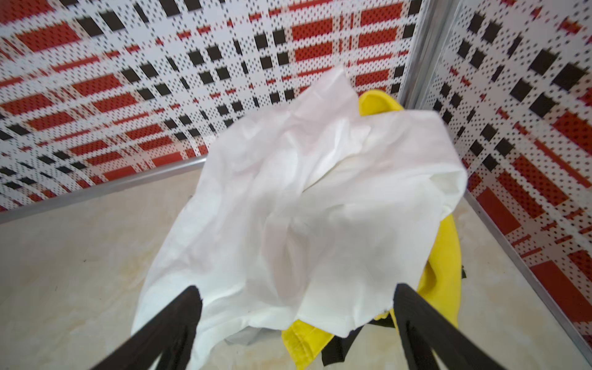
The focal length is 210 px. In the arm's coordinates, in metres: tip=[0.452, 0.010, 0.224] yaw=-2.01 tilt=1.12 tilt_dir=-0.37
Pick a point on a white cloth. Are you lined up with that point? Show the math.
White cloth: pixel (304, 208)
Spot straight below the gripper: (313, 322)
Error right in the image: about 0.000 m
Error up in the image: about 0.073 m
Image right, in the arm's axes = (cos(yaw), sin(yaw)) = (cos(-2.01), sin(-2.01)) = (-0.425, -0.905)
Image up, in the arm's axes = (-sin(yaw), cos(yaw)) = (0.905, -0.425)
Move = error right * image right + error up * image up = 0.000 * (-0.425, -0.905) + 0.073 * (0.905, -0.425) = (0.066, -0.031) m
Goal = tip + move = (0.452, 0.010) + (0.066, -0.031) = (0.518, -0.021) m
Length of the move = sqrt(0.066^2 + (-0.031)^2) = 0.073 m
Lined up (within 0.02 m)? 0.073 >= 0.02, so no
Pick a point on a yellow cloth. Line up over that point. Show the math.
Yellow cloth: pixel (445, 256)
Spot straight below the gripper: (313, 322)
Error right in the image: about 0.102 m
Error up in the image: about 0.034 m
Image right, in the arm's axes = (cos(yaw), sin(yaw)) = (cos(-2.01), sin(-2.01)) = (-0.425, -0.905)
Image up, in the arm's axes = (-sin(yaw), cos(yaw)) = (0.905, -0.425)
Move = error right * image right + error up * image up = 0.102 * (-0.425, -0.905) + 0.034 * (0.905, -0.425) = (-0.013, -0.107) m
Goal = tip + move = (0.452, 0.010) + (-0.013, -0.107) = (0.439, -0.097) m
Length of the move = sqrt((-0.013)^2 + (-0.107)^2) = 0.108 m
Lined up before moving (within 0.02 m)? 0.108 >= 0.02, so no
